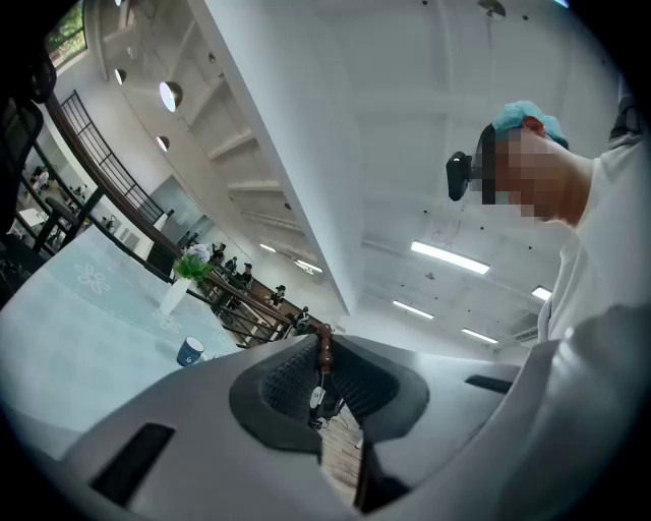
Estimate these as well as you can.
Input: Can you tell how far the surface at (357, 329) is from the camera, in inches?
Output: 197.4 in, roughly.
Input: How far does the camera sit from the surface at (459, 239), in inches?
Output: Approximately 95.8 in.
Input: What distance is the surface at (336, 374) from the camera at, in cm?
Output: Looks like 9.4 cm.
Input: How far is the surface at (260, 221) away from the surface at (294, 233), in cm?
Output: 160.4 cm
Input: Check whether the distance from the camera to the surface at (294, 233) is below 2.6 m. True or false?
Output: False.
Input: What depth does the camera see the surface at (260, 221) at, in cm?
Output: Approximately 581.6 cm.
